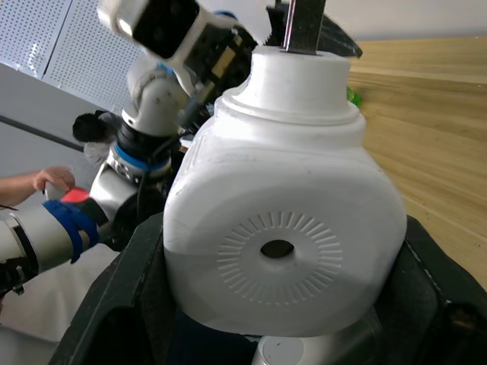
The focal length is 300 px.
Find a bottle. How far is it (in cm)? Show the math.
Pixel: (284, 220)
Opposite edges: (174, 183), (402, 202)
Apparent size = sqrt((402 - 174)^2 + (202 - 183)^2) = 229 px
Physical size ≈ 5.1 cm
Depth = focal length * physical size / apparent size = 300 * 5.1 / 229 = 6.7 cm
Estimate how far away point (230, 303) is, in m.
0.08
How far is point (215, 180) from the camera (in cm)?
6.2
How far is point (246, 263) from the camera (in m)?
0.07
